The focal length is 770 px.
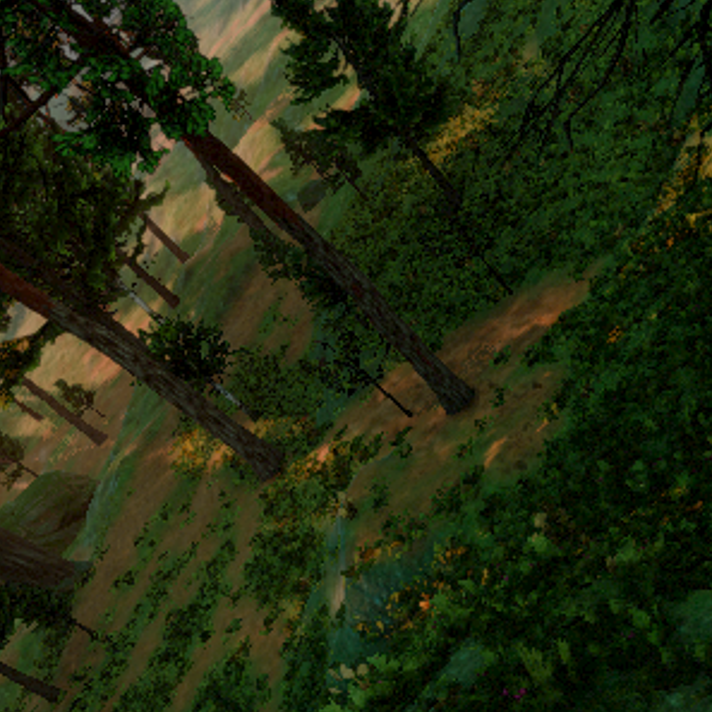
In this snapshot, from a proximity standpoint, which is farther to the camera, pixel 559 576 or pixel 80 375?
pixel 80 375

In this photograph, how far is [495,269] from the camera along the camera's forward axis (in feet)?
77.0

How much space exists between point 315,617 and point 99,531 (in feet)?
71.8

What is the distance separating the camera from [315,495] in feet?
80.7

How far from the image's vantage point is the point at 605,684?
5.66m

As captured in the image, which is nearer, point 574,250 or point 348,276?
point 348,276

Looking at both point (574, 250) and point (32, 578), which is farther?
point (32, 578)

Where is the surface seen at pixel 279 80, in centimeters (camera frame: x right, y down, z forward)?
(-489, -1960, 6407)

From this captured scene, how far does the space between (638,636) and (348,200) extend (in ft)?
115

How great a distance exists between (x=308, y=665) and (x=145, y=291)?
5515 cm

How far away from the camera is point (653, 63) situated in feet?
68.9

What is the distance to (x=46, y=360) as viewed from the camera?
7414 cm

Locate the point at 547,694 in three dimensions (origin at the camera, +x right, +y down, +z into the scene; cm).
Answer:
(151, 269, 561)

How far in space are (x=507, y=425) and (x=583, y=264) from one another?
525 centimetres

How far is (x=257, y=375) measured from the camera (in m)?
35.7

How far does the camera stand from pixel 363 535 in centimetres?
1752

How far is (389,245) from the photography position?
29936mm

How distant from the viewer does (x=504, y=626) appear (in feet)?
25.8

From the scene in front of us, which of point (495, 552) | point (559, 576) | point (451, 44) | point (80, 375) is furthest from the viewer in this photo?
point (80, 375)

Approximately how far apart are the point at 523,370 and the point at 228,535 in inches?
606

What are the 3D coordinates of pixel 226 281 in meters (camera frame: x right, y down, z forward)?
(-6.58, -3.58, 45.17)

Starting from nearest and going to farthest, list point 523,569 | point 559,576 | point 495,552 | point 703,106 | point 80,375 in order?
point 559,576, point 523,569, point 495,552, point 703,106, point 80,375

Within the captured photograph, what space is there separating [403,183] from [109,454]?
96.0ft
